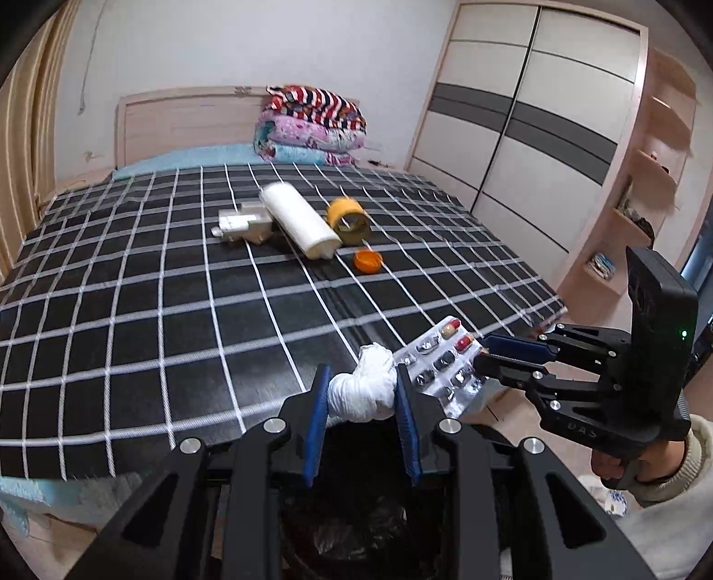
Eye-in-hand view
the spot at (389, 411) camera range ... 11.4 cm
the spot at (365, 494) z distance from camera ... 34.1 cm
the spot at (352, 108) range from camera ... 157.0 cm
viewer distance to the spot at (466, 287) ... 33.8 cm
the spot at (210, 187) distance from the spot at (389, 411) ... 43.4 cm
the spot at (242, 283) depth estimate ... 24.5 cm
